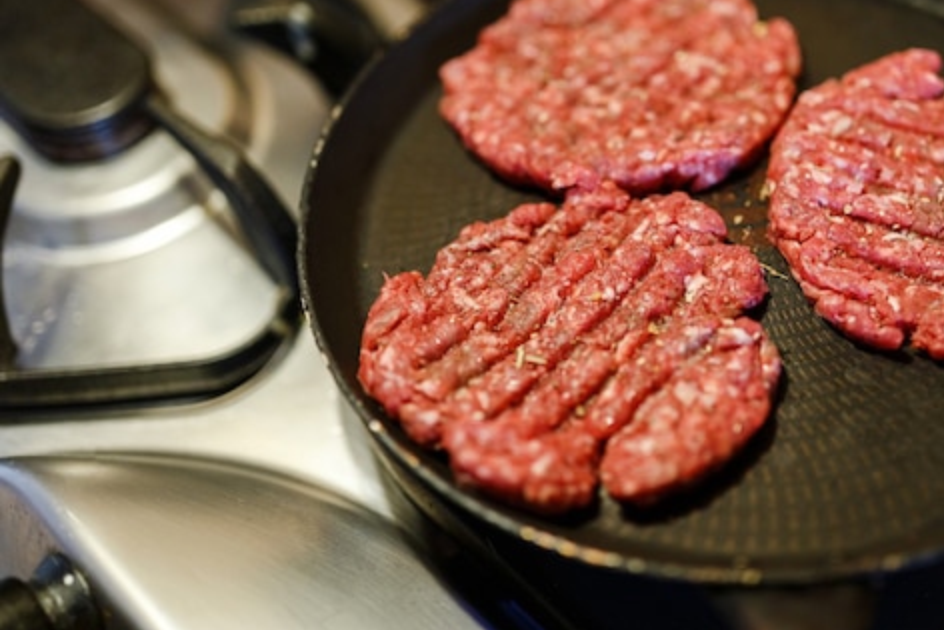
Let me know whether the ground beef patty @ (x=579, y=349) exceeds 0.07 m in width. yes
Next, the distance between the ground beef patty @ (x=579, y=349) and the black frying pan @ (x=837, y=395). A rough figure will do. It comes to 0.07 m.
